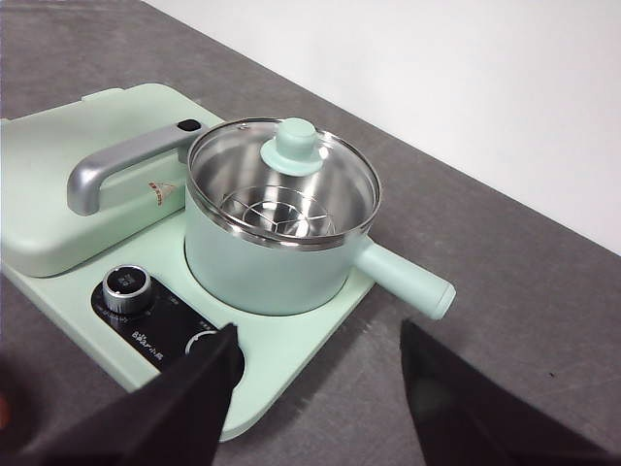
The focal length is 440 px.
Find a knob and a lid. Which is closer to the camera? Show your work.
Knob: at (128, 291), depth ≈ 32.4 cm
Lid: at (281, 183), depth ≈ 41.3 cm
Comparison: 32.4 < 41.3
Answer: knob
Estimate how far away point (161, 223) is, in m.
0.405
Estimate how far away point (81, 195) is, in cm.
33.9
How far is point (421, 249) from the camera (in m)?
0.553
